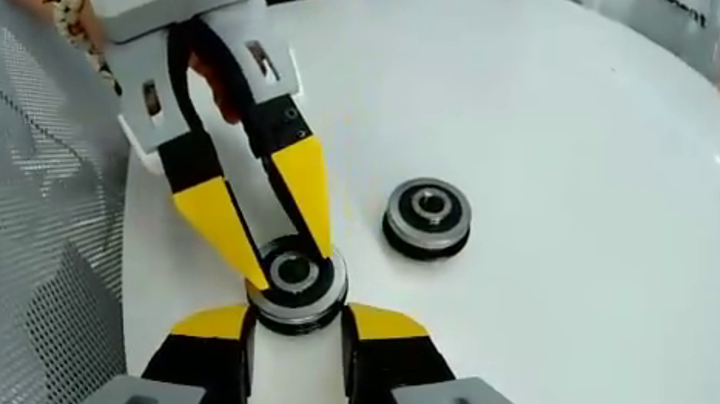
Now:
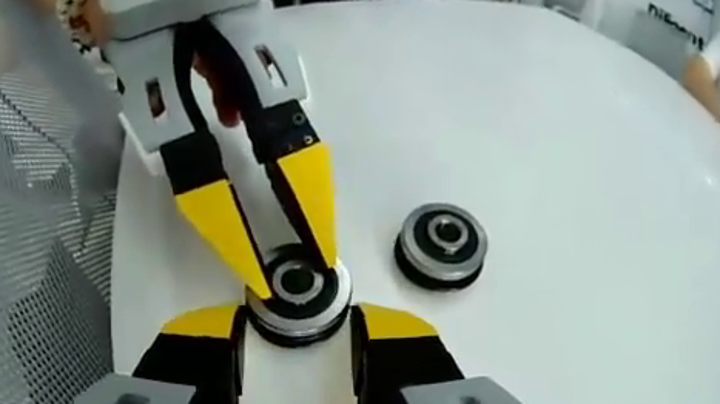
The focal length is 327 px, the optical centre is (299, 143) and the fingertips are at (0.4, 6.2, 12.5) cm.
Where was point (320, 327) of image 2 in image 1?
[317, 314]
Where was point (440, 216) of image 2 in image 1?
[423, 190]
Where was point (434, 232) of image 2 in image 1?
[417, 204]
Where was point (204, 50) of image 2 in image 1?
[200, 49]
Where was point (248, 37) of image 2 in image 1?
[240, 34]
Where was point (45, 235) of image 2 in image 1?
[60, 234]
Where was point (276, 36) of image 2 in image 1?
[268, 31]
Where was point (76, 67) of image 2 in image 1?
[83, 75]
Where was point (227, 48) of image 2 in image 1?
[220, 46]
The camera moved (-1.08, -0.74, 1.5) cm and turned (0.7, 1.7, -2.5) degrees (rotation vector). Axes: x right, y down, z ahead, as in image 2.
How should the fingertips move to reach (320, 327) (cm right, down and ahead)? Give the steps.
In image 1: (317, 314)
Lens distortion: too large to triangulate
Depth ≈ 10.5 cm
Right of the camera ≈ 0.8 cm
Down from the camera ≈ 6.6 cm
Offset = (right, down, depth) - fingertips = (0.8, 6.6, 10.5) - (0.4, 6.2, 12.5) = (0.4, 0.4, -2.0) cm
Between the fingers? yes
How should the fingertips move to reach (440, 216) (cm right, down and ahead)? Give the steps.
In image 1: (423, 190)
Lens distortion: too large to triangulate
Depth ≈ 13.8 cm
Right of the camera ≈ 6.5 cm
Down from the camera ≈ 3.4 cm
Offset = (right, down, depth) - fingertips = (6.5, 3.4, 13.8) - (0.4, 6.2, 12.5) = (6.1, -2.8, 1.3) cm
Between the fingers? no
